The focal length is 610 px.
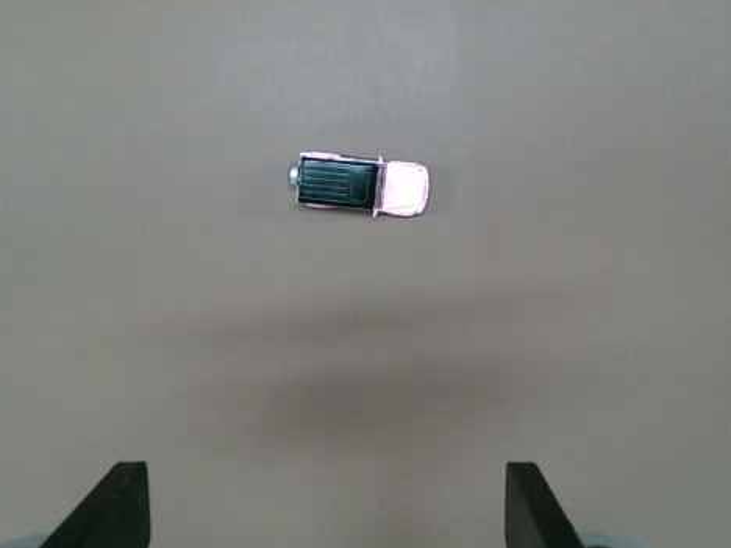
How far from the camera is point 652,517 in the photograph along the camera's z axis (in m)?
0.662

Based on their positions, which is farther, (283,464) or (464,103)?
(283,464)

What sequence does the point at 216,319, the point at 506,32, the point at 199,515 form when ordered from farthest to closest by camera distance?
the point at 199,515, the point at 216,319, the point at 506,32

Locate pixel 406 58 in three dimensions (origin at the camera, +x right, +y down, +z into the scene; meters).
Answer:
(0.040, -0.208, 0.575)

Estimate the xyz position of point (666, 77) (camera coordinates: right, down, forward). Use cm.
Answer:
(29.2, -19.1, 57.5)

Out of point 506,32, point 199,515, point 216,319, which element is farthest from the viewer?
point 199,515

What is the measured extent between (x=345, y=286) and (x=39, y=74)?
1.202 ft

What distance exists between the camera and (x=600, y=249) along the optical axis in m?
0.608

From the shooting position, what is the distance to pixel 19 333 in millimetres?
630

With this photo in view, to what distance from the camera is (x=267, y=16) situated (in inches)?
22.37

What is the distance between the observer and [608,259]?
2.000 ft

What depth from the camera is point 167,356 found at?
0.633m

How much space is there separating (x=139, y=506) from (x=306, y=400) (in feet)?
1.624

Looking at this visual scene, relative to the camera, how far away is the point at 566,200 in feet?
1.965

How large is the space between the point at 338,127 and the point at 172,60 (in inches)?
6.82

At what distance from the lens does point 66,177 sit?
599mm

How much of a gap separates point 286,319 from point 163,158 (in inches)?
7.98

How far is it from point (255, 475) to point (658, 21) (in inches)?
24.18

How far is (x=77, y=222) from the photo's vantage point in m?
0.607

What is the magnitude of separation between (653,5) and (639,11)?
0.57 inches

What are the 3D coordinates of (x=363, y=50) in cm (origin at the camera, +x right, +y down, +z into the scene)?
(-0.2, -21.6, 57.4)

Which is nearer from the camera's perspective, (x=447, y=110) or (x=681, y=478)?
(x=447, y=110)
